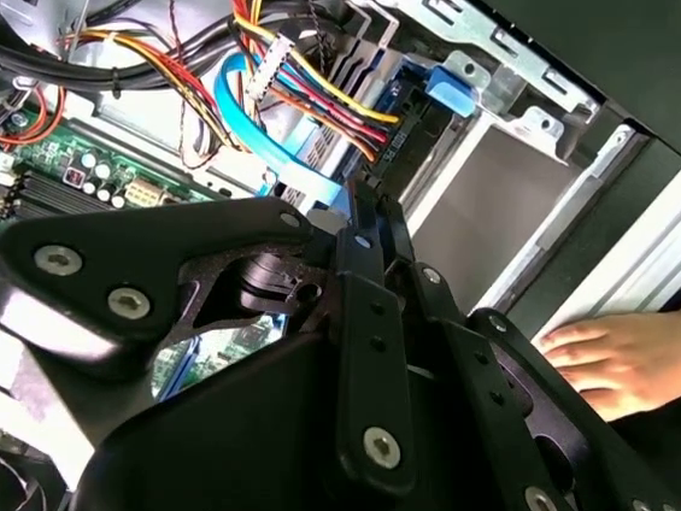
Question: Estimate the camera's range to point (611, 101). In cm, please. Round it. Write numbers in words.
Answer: fifteen centimetres

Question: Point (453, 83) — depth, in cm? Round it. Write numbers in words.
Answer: sixteen centimetres

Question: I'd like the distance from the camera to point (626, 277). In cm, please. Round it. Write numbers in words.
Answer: forty-one centimetres

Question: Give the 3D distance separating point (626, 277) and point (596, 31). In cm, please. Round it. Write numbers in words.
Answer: thirty-three centimetres

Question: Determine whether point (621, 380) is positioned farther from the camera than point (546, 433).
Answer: yes

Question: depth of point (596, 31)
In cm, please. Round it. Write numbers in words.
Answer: fourteen centimetres

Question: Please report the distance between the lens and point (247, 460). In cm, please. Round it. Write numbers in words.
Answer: six centimetres

